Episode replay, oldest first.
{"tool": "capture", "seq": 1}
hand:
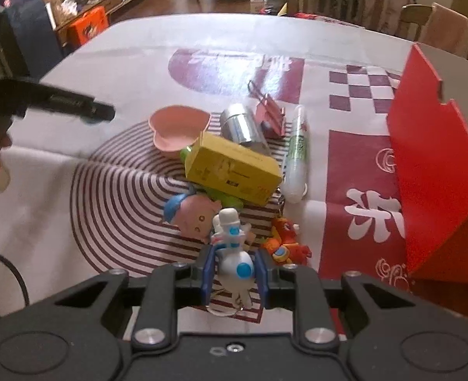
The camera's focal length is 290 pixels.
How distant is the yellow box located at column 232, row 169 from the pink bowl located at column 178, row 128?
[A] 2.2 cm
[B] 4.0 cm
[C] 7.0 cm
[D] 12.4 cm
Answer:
D
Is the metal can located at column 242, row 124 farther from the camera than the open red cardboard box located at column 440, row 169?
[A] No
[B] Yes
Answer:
B
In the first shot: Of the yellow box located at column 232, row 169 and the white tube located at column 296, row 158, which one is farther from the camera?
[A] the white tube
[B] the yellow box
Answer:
A
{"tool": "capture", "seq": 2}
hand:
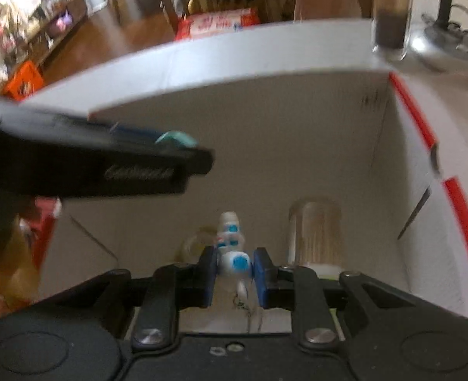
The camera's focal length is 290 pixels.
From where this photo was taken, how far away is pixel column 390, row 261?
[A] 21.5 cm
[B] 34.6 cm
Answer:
A
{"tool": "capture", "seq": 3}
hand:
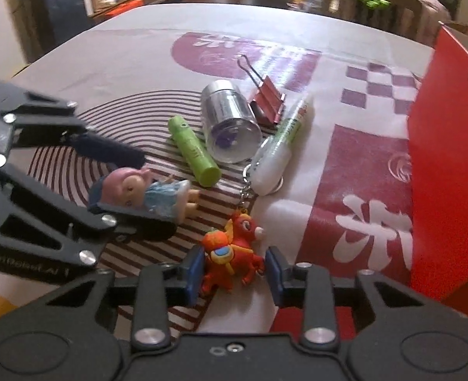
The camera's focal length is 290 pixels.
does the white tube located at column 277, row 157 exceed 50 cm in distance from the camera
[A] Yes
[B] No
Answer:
B
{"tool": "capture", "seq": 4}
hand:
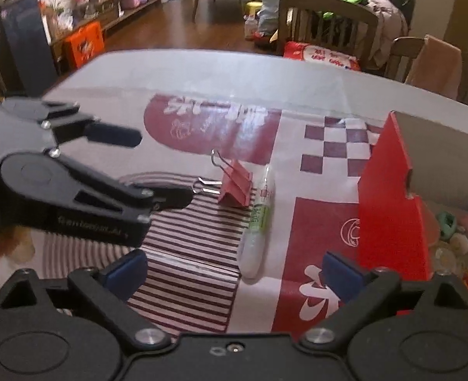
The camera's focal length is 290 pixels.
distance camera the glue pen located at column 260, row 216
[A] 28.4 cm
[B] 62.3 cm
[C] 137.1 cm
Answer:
A
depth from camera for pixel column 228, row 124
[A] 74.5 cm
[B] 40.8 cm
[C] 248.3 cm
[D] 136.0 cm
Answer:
B
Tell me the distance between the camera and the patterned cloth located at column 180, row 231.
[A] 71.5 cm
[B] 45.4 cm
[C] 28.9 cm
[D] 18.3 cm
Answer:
C
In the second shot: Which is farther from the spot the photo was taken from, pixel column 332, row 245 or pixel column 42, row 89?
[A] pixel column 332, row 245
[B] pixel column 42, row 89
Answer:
B
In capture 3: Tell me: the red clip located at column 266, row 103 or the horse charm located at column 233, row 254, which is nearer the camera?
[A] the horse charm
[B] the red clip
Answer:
A
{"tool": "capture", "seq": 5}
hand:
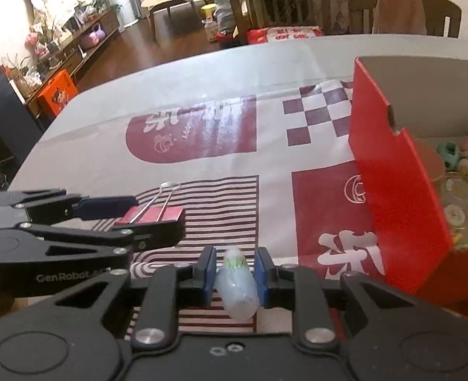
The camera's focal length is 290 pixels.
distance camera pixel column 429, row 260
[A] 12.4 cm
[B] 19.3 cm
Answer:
A
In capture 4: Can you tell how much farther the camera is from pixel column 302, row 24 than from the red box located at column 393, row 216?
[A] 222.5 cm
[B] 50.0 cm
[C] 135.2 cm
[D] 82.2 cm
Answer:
C
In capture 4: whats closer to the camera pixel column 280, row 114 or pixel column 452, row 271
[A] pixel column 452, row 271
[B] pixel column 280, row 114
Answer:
A
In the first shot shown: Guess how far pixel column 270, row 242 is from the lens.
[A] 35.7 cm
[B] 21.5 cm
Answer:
B
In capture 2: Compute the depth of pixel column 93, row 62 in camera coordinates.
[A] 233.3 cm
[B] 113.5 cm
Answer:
A
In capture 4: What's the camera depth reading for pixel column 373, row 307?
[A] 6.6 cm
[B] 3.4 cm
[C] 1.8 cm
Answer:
A
